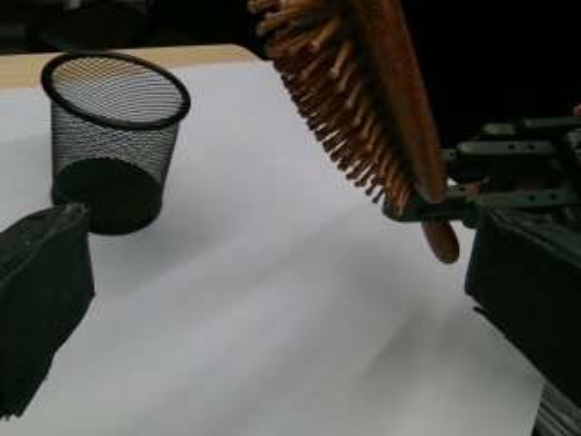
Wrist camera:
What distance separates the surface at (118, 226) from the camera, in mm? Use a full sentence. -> The surface at (118, 226) is at a depth of 277 mm.
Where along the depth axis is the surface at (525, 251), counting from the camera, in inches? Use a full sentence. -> In this image, the depth of the surface at (525, 251) is roughly 3.2 in.
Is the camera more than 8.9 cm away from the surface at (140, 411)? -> Yes
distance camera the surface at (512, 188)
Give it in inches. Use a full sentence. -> The camera is separated from the surface at (512, 188) by 9.7 in.
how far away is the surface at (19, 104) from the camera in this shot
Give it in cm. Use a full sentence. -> The estimated depth of the surface at (19, 104) from the camera is 33.5 cm.
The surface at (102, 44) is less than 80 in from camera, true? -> Yes
